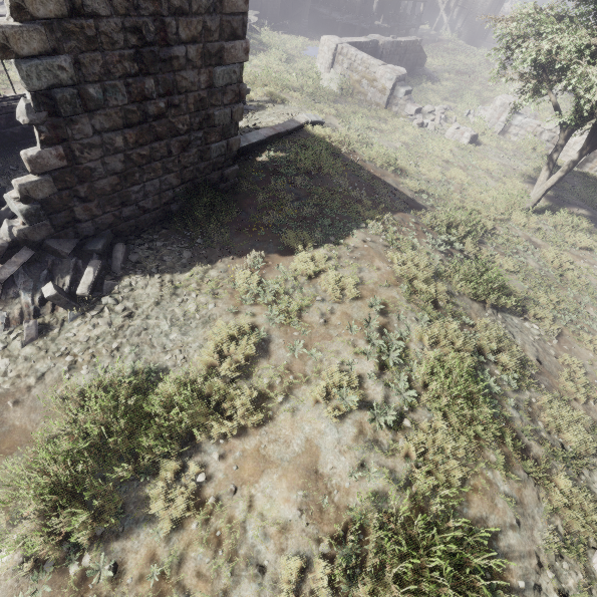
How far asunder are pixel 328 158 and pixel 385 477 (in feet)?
29.0

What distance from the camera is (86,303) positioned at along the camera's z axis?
6.20 meters

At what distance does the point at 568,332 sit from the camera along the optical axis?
8.32 meters

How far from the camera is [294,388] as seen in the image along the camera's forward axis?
529 cm

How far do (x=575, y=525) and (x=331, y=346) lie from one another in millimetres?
3990

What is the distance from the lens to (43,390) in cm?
495

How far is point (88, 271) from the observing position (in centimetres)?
636

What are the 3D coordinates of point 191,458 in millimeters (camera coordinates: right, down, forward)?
(-1570, 2328, 4645)

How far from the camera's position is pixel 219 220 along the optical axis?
27.1ft

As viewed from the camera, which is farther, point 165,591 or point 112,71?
point 112,71

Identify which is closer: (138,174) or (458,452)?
(458,452)

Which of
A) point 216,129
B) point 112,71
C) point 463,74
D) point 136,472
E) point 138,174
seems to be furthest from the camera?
point 463,74

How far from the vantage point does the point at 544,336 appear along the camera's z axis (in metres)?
7.87

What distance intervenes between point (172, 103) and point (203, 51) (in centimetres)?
115

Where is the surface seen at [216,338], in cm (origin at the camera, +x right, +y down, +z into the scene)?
(-146, 71, 566)

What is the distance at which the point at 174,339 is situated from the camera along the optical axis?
6.00 meters

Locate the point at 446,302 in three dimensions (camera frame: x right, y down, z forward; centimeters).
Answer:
(321, 9, 704)

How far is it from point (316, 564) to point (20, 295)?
6.43 meters

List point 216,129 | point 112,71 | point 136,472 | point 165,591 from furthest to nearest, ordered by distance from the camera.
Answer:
point 216,129 > point 112,71 > point 136,472 > point 165,591

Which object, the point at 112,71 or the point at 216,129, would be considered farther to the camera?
the point at 216,129

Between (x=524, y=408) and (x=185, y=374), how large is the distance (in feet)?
19.3

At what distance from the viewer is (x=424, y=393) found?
4.83 meters

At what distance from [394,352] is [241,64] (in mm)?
6994
